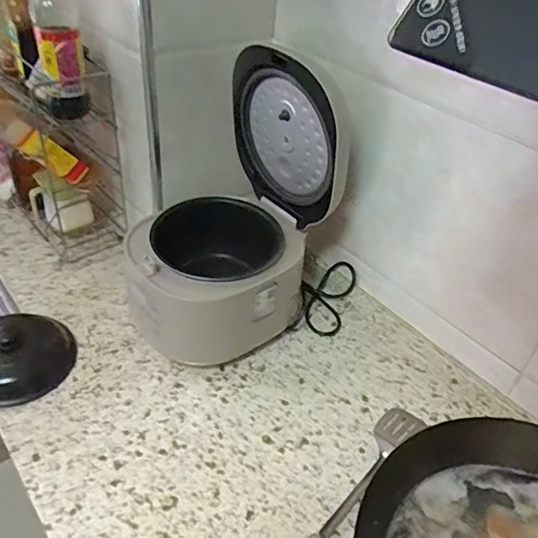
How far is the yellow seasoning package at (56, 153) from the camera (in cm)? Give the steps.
Opposite edges: (24, 138), (84, 178)
Real size ≈ 11.8 cm
Apparent size = sqrt((84 - 24)^2 + (178 - 138)^2) = 72 px
Focal length ≈ 510 px
Depth = focal length * real size / apparent size = 510 * 11.8 / 72 = 83.6 cm
